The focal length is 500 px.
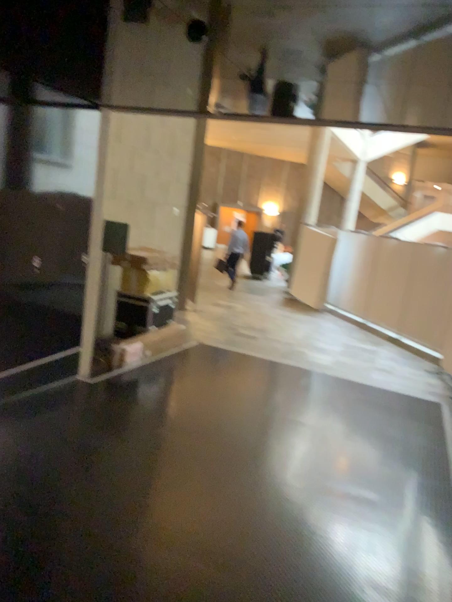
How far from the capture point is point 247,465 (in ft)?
13.0

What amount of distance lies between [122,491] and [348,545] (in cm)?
147

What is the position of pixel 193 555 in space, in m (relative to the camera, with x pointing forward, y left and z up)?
(2.79, 0.19, -1.42)

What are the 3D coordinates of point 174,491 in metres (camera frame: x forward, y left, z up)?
(3.42, 0.36, -1.31)

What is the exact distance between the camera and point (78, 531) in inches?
111

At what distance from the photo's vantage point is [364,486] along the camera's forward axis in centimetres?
385

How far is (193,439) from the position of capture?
4273mm

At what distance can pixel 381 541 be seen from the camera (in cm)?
318

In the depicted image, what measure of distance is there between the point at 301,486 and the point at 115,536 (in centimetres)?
148

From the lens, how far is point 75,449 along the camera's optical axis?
3.83 metres

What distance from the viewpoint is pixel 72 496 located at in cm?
318

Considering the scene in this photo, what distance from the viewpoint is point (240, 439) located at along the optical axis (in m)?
4.41

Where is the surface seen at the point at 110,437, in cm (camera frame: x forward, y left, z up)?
(409, 94, -112)

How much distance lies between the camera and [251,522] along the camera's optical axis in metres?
3.20
